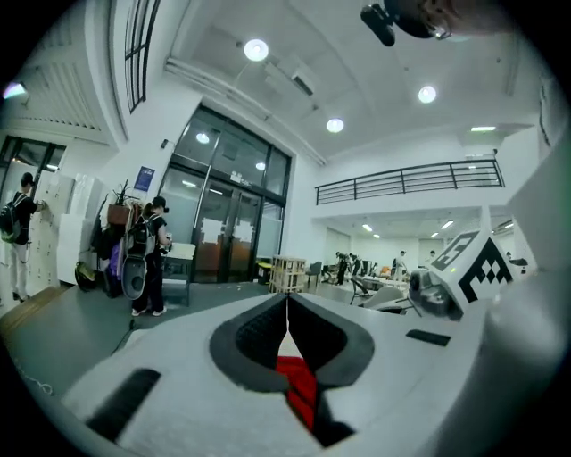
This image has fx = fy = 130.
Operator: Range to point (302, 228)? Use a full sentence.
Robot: The camera sees point (302, 228) at a depth of 4.58 m.
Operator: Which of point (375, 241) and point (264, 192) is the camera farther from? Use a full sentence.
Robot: Of point (375, 241) and point (264, 192), the camera is farther from point (375, 241).
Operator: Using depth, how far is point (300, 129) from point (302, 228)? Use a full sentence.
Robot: Point (300, 129) and point (302, 228) sit about 3.53 m from each other.
